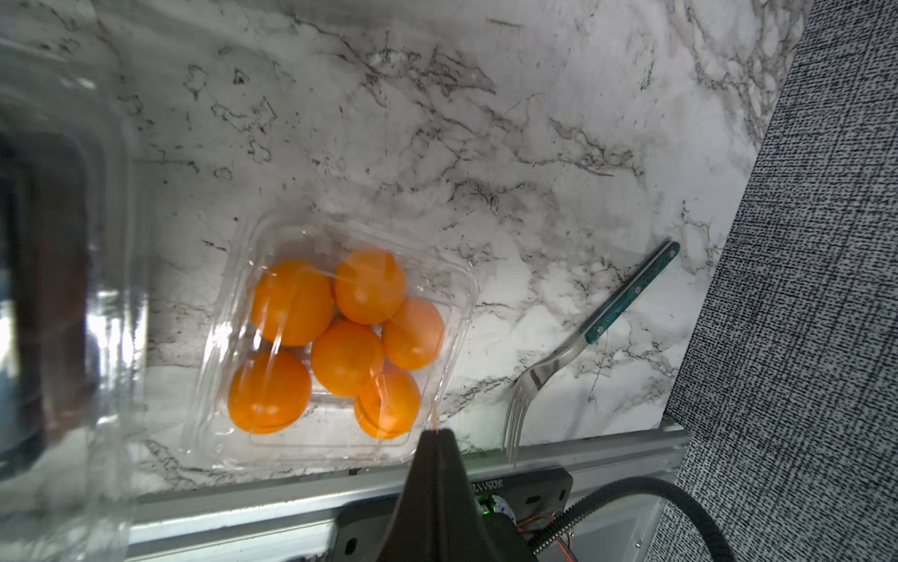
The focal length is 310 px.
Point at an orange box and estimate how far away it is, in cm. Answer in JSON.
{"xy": [334, 340], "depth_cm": 14.3}
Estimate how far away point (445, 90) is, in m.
0.162
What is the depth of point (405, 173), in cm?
16.3
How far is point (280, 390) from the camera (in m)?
0.134
